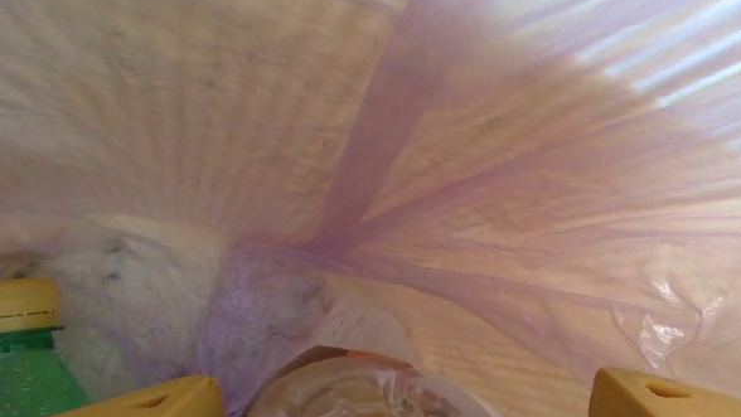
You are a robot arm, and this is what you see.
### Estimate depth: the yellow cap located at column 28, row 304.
~6.4 inches

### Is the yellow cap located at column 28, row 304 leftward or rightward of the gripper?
left

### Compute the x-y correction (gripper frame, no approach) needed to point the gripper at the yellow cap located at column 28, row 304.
5.0 inches to the left and 1.1 inches down

